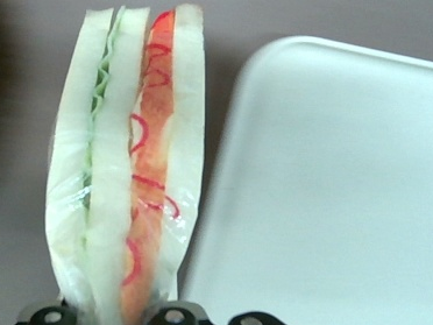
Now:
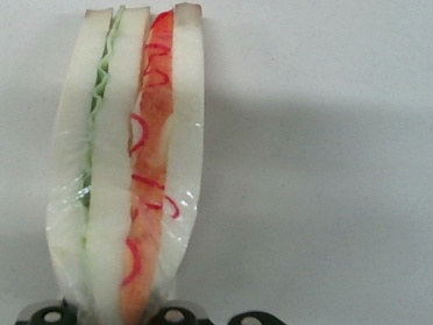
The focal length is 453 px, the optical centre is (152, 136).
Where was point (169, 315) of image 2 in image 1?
on the gripper
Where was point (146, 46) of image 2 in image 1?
moved
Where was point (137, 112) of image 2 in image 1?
moved
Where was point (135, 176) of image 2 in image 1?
moved
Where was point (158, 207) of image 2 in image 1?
moved
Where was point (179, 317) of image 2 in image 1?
on the gripper
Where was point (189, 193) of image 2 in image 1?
moved
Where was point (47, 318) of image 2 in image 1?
on the gripper
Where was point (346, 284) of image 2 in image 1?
out of view
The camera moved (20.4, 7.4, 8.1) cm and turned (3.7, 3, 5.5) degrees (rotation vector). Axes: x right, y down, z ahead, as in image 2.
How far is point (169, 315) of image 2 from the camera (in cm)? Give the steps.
In image 1: it moves with the camera, so can't triangulate
Depth ≈ 11.9 cm
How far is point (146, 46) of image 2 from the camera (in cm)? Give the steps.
In image 1: it moved, so can't triangulate
Depth ≈ 18.0 cm
